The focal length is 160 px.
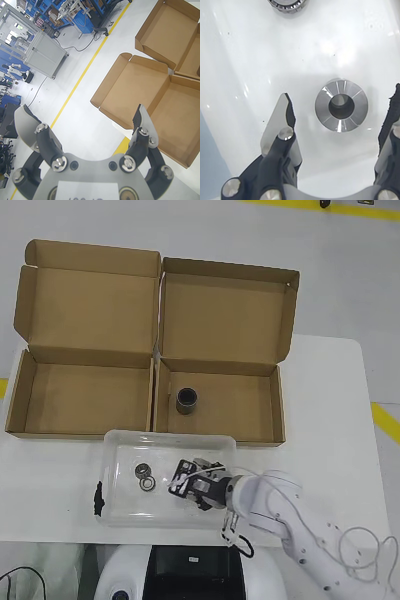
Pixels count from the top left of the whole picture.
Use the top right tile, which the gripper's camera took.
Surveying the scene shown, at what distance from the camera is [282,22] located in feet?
0.508

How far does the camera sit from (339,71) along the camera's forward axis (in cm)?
15.1

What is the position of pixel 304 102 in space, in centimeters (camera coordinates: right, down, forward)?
(0.4, 0.2, 16.4)

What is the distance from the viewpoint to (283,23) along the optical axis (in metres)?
0.155

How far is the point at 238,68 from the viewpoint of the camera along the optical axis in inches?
6.79

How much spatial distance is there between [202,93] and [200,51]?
4.3cm

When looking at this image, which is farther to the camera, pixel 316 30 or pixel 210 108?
pixel 210 108

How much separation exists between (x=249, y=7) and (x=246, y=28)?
0.020m

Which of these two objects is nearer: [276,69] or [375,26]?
[375,26]

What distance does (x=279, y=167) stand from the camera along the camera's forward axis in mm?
75

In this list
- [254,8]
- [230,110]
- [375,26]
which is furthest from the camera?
[230,110]

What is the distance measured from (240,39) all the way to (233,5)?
0.108ft

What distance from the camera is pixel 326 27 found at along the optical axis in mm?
146

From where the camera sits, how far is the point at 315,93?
16.0 cm

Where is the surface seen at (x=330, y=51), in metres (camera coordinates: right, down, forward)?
(0.028, -0.048, 0.149)

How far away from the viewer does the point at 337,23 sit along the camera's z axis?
0.143m

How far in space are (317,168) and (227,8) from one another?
18.7 centimetres
